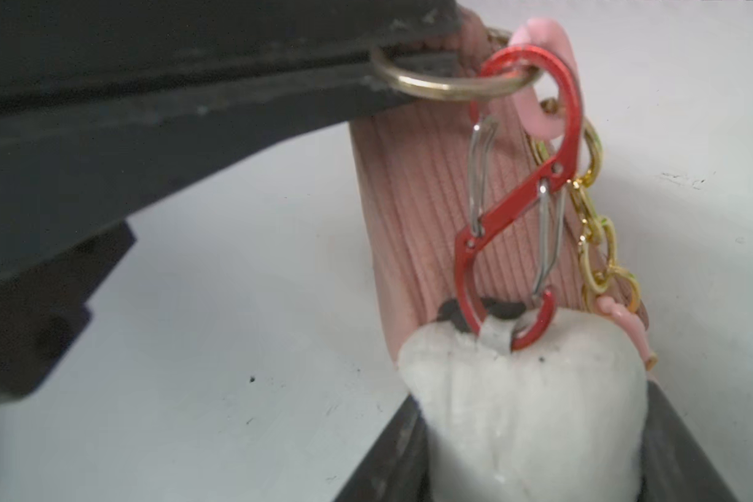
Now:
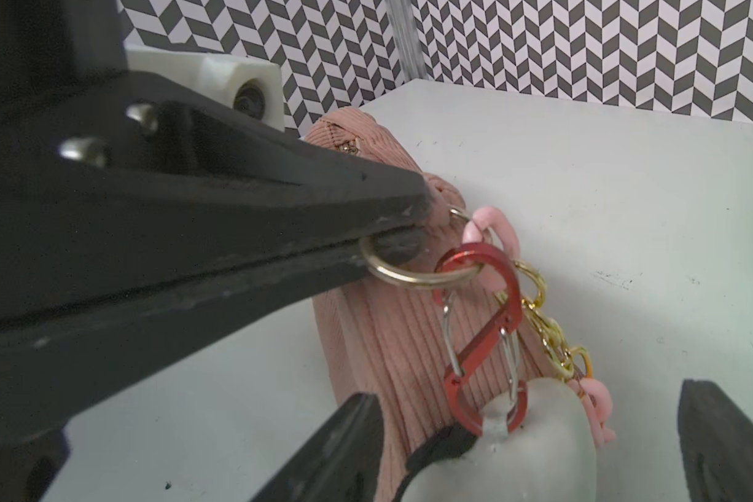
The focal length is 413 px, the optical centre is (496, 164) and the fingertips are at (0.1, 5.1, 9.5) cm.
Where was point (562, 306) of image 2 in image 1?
[617, 206]
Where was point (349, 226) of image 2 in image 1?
[355, 32]
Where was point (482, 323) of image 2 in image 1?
[518, 179]
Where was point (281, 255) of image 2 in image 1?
[269, 64]
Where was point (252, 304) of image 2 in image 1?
[237, 130]
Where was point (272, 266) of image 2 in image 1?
[260, 81]
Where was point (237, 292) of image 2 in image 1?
[215, 109]
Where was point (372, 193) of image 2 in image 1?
out of view
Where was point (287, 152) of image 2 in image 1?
out of view
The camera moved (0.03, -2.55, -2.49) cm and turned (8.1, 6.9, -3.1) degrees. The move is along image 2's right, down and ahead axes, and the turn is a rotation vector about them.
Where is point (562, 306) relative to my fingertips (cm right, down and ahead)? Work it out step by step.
Same point in image 1: (617, 206)
Lens distortion: small, but non-square pixels can throw off triangulation
Depth ≈ 29.2 cm
Right of the camera ≈ 4.6 cm
Down from the camera ≈ 9.3 cm
From the fingertips = (right, down, depth) − fingertips = (4.6, 9.3, 29.2) − (0.1, 5.1, 9.5) = (4.5, 4.2, 19.7) cm
Is that point where the fingertips would close? no
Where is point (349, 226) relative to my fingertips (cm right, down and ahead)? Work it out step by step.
Same point in image 1: (355, 32)
Lens distortion: small
Corrected for the turn = (355, 32) rotated by (-8.1, -6.9, 3.1) degrees = (309, 81)
Shift in y = 81 − 226 = -145 px
Pixels from centre = 81 − 164 = -83 px
Depth = (focal length × move down − pixels from centre × move ahead) / shift = (413 × (-2.55) − (-83) × (-2.49)) / (-145) = (-1053.15 − 206.67) / (-145) = -1259.82 / (-145) = 8.7 cm
Right of the camera = (x − centre x) × depth / focal length = (349 − 496) × 8.7 / 413 = -3.1 cm
Down from the camera = (y − centre y) × depth / focal length = (226 − 164) × 8.7 / 413 = 1.3 cm
From the fingertips = (right, down, depth) − fingertips = (-3.1, 1.3, 8.7) − (0.1, 5.1, 9.5) = (-3.2, -3.8, -0.8) cm
Is that point where the fingertips would close? no
